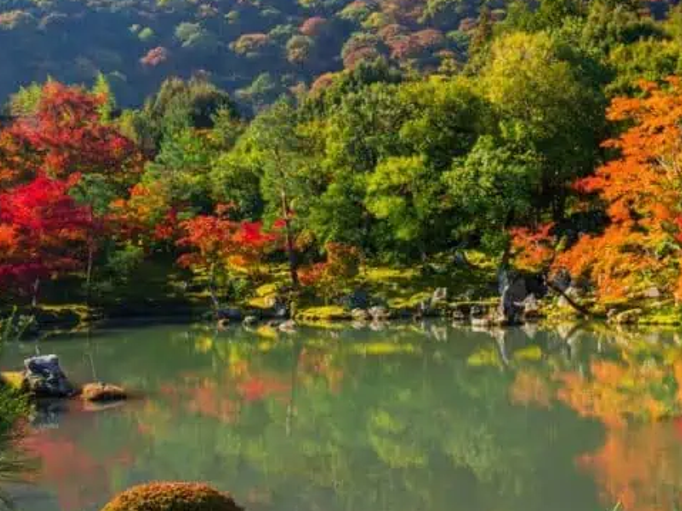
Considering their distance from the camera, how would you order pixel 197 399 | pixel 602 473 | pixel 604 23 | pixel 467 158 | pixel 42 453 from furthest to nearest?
pixel 604 23, pixel 467 158, pixel 197 399, pixel 42 453, pixel 602 473

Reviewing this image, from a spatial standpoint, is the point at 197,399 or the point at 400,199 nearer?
the point at 197,399

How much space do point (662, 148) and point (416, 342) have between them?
10.2 metres

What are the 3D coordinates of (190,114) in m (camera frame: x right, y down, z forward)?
(-9.89, -9.45, 53.02)

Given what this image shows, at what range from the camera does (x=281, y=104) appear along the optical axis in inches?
1420

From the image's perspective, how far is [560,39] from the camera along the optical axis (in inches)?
1524

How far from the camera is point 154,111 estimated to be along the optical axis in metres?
57.0

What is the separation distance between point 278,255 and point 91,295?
858 centimetres

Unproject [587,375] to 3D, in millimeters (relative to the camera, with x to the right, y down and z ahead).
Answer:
(5950, 2883, 17932)

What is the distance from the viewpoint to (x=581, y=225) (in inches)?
1279

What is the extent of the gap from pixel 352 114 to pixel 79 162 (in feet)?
52.5

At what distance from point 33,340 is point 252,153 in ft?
47.4

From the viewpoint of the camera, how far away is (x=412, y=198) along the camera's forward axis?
108 feet

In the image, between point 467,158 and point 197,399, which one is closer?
point 197,399

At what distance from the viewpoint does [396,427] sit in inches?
585

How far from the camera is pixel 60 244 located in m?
31.5

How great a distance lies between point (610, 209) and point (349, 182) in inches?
485

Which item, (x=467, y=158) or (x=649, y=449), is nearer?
(x=649, y=449)

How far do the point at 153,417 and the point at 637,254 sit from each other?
1722cm

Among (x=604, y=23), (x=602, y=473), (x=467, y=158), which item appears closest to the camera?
(x=602, y=473)

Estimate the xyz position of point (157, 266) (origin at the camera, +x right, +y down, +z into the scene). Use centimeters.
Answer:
(-855, 53, 3782)

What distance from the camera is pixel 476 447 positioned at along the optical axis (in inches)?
512

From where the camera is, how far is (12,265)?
29987mm
